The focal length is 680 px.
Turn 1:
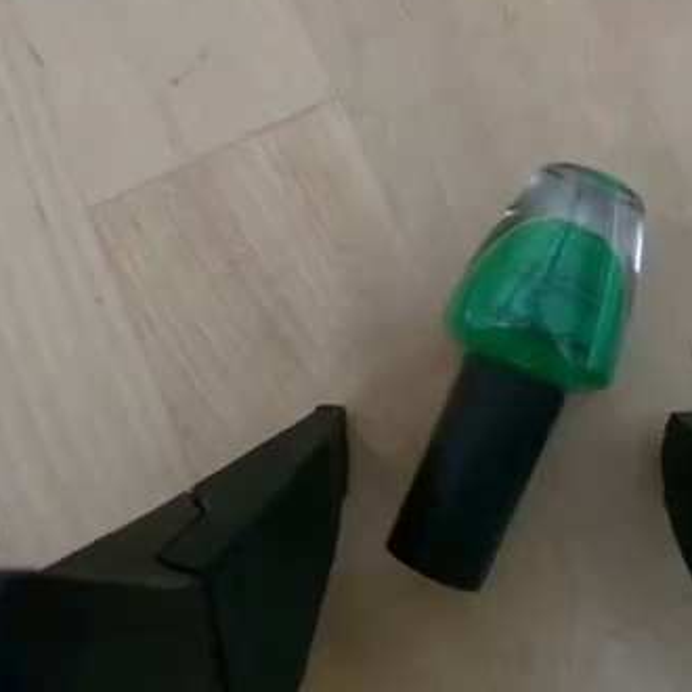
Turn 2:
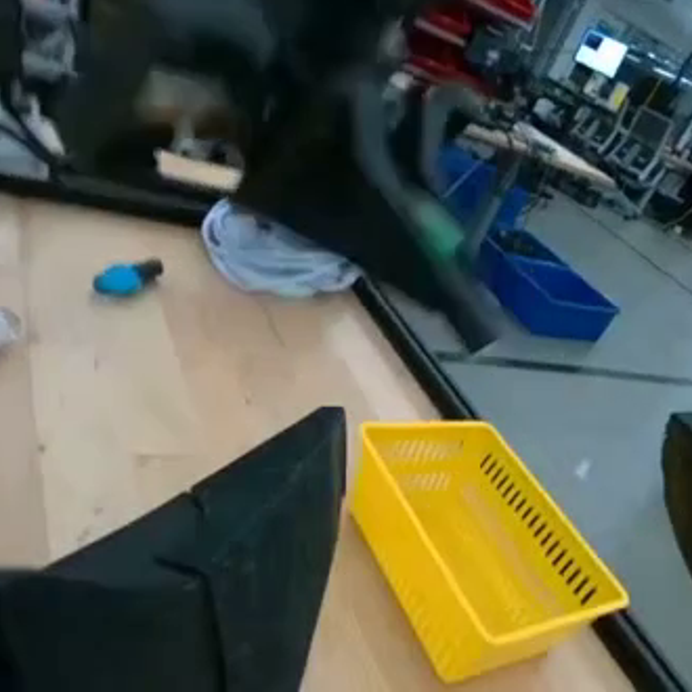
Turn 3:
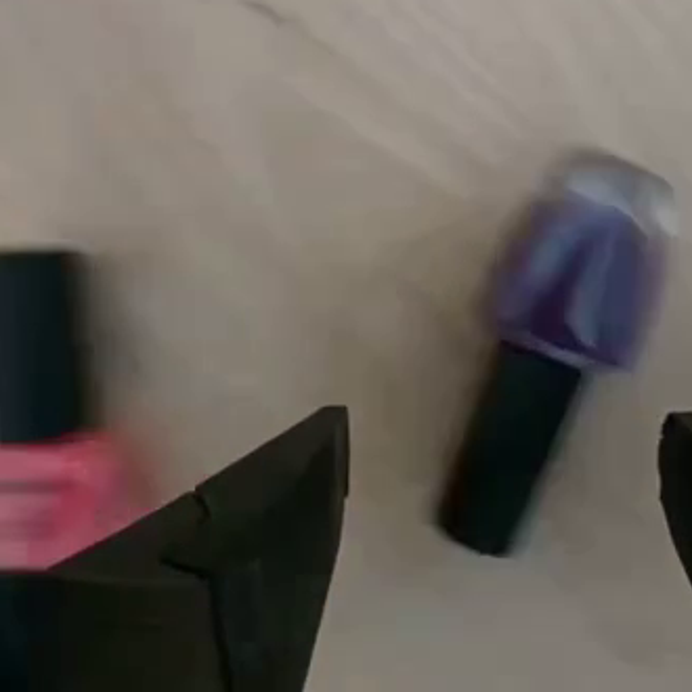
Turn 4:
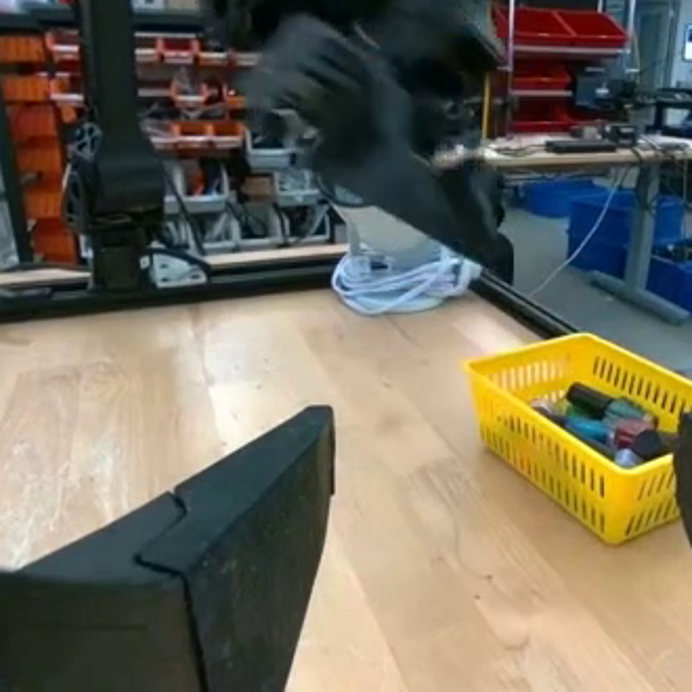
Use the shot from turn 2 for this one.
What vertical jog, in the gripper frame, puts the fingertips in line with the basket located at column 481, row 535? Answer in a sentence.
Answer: On the wrist cam picture, the basket located at column 481, row 535 is away from where the fingers aim, vertically, by 23.7 cm down.
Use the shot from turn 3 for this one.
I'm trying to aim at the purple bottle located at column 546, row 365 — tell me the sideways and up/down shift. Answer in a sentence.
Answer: You point straight at the purple bottle located at column 546, row 365 after moving 0.7 cm right and 1.1 cm up.
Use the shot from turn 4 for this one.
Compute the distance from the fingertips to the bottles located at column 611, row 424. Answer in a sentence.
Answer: Distance from the claw tips to the bottles located at column 611, row 424 is estimated at 32.0 cm.
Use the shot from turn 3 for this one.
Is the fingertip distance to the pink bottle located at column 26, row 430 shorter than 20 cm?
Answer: Yes.
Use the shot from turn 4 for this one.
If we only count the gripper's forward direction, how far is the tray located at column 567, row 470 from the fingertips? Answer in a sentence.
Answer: The fingertips would draw even with the tray located at column 567, row 470 after a forward move of 22.2 cm.
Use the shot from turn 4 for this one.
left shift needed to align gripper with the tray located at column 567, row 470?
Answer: No.
